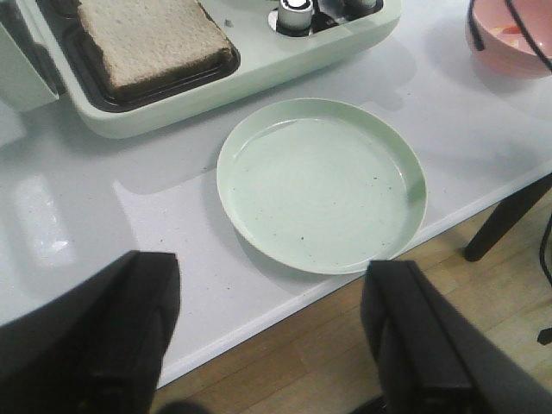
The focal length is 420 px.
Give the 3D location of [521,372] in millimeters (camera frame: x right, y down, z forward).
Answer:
(41, 31, 72)

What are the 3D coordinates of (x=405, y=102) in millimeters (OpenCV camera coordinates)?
(140, -93, 462)

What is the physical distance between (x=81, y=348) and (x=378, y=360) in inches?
2.51

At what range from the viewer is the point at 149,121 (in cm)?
35.9

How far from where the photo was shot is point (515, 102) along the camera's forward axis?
47.6 centimetres

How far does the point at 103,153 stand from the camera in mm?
387

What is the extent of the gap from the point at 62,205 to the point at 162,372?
0.533 feet

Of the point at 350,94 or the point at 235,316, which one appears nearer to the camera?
the point at 235,316

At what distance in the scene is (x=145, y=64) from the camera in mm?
351

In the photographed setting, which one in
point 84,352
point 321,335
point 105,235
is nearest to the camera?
point 84,352

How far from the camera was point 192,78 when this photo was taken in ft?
1.204

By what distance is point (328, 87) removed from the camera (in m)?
0.463

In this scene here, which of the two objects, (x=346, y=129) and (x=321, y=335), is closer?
(x=346, y=129)

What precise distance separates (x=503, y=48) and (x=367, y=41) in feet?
0.452

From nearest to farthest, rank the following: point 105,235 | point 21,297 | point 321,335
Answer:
point 21,297 < point 105,235 < point 321,335

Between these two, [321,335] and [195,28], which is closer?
[195,28]

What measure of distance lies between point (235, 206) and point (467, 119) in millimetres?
271

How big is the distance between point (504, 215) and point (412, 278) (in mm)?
1040

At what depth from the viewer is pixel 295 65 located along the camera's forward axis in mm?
411

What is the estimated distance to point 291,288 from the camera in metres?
0.331

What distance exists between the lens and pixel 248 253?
0.345 meters

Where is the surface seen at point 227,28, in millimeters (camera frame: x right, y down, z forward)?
(-47, -152, 408)

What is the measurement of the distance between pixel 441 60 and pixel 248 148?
27.1 cm
